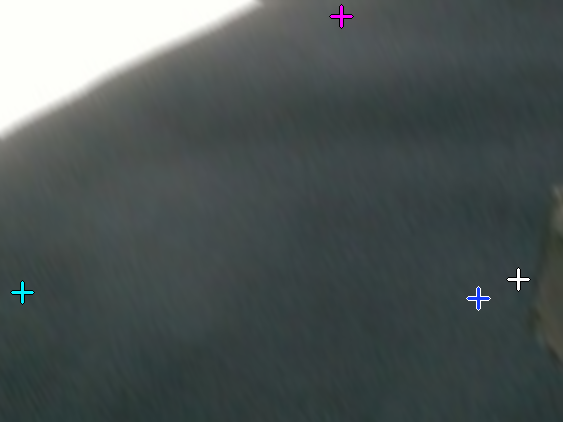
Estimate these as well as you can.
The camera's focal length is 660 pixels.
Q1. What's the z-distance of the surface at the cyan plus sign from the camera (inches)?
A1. 6

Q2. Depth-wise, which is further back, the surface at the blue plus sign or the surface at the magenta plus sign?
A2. surface at the magenta plus sign

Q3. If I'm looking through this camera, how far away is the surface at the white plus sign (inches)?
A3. 7

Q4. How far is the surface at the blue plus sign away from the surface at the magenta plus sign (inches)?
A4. 4

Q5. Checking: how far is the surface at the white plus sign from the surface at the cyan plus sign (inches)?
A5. 5

